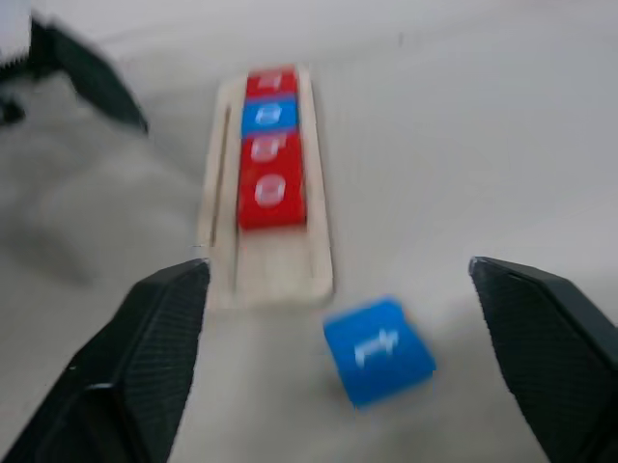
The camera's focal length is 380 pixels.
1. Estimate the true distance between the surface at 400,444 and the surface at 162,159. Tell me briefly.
About 7 inches.
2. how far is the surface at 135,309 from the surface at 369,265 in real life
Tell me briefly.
Just about 4 inches.
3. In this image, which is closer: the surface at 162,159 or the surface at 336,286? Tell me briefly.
That's the surface at 336,286.
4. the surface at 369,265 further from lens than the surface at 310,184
No
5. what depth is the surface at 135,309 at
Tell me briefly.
Its depth is about 3 inches.
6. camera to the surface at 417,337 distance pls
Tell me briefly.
The surface at 417,337 sits about 5 inches away.
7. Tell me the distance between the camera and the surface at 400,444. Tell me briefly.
Maybe 5 inches.
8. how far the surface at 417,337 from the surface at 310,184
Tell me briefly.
About 3 inches.
